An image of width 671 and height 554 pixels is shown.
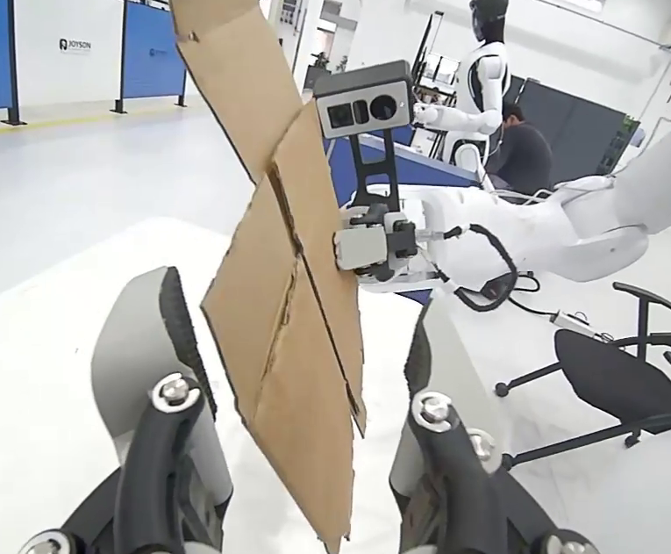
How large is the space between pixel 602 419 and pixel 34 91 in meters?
4.394

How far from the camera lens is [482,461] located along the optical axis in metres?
0.078

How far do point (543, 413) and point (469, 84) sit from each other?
5.647 feet

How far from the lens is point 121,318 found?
0.307 ft

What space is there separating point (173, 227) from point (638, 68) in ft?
24.670

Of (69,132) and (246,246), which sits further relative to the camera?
(69,132)

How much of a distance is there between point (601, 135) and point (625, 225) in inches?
198.71

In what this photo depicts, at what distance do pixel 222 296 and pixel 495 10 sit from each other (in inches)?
105.79

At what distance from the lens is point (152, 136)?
3.820 meters

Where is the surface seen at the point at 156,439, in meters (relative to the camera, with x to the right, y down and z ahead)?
(-0.033, 0.030, 0.073)

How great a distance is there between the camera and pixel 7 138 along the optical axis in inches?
110.81

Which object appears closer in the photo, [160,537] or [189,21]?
[160,537]

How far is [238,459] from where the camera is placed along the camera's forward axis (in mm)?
403

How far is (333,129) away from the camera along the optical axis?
0.984 ft

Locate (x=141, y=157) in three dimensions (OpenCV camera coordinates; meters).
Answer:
(-1.520, -0.939, 3.254)

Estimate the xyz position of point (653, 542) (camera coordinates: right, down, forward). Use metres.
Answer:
(0.241, 0.198, 0.299)

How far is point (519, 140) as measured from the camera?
321.8 centimetres

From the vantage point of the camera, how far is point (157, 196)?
2729 millimetres

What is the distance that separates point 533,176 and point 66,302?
342.3cm

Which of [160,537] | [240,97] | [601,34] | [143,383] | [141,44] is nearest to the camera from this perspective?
[160,537]

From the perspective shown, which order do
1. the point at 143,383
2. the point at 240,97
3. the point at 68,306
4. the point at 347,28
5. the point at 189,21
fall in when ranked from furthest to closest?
1. the point at 347,28
2. the point at 68,306
3. the point at 240,97
4. the point at 189,21
5. the point at 143,383

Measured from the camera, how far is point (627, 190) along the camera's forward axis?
1.576 feet

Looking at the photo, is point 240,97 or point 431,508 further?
point 240,97
